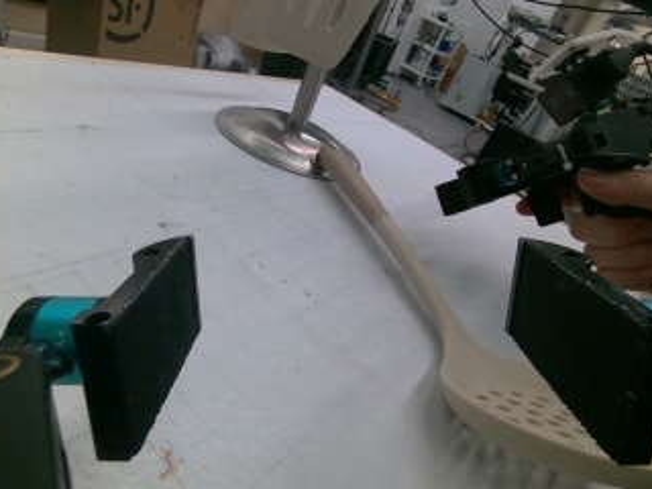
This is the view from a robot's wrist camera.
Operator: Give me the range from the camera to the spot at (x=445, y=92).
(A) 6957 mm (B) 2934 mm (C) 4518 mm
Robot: C
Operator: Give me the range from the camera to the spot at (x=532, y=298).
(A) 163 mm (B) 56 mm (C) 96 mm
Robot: C
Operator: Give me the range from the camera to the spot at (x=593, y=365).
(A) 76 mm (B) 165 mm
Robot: A
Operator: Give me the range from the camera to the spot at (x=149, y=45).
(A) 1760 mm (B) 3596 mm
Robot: A
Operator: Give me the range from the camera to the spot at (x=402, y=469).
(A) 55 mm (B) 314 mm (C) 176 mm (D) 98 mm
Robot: C
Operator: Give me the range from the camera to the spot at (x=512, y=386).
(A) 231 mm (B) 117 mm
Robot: A
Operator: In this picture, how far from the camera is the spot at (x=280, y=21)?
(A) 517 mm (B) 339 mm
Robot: B
